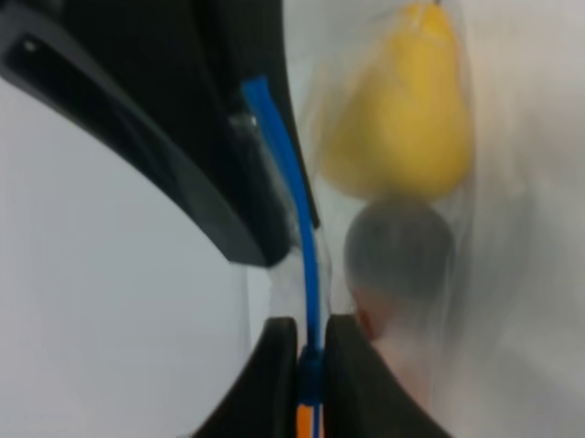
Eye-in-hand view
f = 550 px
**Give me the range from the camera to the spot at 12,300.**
~39.3 cm.

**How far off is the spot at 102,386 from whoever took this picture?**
~44.1 cm.

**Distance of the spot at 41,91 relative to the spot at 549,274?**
~16.8 cm.

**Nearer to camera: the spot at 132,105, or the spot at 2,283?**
The spot at 132,105.

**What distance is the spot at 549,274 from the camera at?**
~19.1 cm.

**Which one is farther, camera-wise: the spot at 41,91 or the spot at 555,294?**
The spot at 555,294.

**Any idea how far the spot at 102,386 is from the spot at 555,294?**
~36.3 cm.

